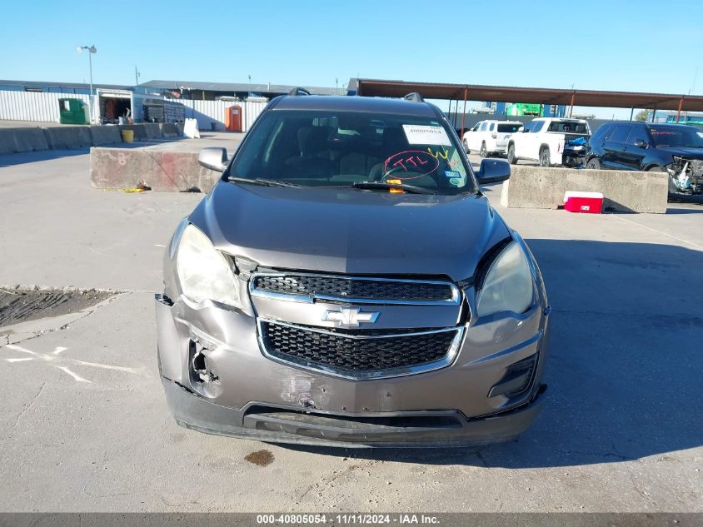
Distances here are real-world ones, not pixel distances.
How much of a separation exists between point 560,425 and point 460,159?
1.94m

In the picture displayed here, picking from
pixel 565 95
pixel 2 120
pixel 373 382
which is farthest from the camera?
pixel 2 120

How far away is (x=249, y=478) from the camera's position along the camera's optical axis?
274 cm

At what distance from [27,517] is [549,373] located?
10.6 ft

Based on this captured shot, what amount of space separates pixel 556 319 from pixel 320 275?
3.34 metres

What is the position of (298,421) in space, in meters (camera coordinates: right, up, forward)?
(-0.23, -0.69, 2.42)

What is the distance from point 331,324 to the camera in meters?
2.35

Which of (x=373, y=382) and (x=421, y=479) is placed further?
(x=421, y=479)

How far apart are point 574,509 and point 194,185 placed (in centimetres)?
1037

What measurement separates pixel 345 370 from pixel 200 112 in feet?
172

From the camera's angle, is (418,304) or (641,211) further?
(641,211)

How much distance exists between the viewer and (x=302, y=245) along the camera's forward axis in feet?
8.39

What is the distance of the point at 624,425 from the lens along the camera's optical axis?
11.0ft

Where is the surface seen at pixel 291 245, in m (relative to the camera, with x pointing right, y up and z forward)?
(-0.27, 0.08, 2.56)

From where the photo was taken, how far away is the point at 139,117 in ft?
138

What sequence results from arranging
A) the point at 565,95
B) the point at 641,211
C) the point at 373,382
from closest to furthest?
the point at 373,382 → the point at 641,211 → the point at 565,95

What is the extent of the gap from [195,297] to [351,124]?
213 cm

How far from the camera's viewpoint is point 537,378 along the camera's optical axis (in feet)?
8.83

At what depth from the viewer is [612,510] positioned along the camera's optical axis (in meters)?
2.61

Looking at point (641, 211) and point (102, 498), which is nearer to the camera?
point (102, 498)

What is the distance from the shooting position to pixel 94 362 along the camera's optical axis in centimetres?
389

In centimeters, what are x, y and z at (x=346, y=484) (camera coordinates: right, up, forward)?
(-2, -108, 271)

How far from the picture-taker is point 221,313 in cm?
246
